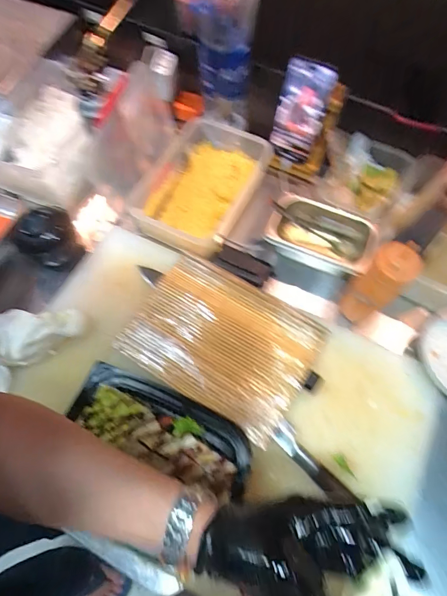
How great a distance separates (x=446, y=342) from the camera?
540mm

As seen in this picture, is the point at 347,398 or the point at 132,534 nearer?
the point at 132,534

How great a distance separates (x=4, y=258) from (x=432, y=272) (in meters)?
0.702

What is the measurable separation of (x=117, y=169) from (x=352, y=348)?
491mm

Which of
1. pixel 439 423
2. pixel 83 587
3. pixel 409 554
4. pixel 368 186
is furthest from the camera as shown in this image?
pixel 83 587

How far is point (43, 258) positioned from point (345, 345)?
1.631ft

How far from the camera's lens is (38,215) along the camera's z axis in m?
0.543

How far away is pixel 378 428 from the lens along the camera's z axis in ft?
1.615

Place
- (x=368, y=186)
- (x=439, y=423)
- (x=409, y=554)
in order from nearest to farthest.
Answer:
1. (x=409, y=554)
2. (x=439, y=423)
3. (x=368, y=186)

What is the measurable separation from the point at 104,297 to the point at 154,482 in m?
0.334

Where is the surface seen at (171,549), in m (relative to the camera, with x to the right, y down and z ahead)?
(-0.041, 0.196, 0.272)

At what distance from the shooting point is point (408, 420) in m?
0.488

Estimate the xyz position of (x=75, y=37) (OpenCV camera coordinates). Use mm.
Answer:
(-309, -546, 728)

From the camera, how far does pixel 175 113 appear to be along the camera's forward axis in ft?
2.413

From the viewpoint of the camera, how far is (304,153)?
64.4cm

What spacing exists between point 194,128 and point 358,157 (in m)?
0.306

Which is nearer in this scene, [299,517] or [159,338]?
[299,517]

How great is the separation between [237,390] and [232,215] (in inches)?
12.16

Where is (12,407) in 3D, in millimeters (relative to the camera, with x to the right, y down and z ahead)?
(-195, 101, 321)

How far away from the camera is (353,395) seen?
1.646 ft

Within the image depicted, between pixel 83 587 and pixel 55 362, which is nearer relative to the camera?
pixel 55 362

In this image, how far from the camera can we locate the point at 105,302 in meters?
0.555

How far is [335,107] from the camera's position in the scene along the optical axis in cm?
57.1
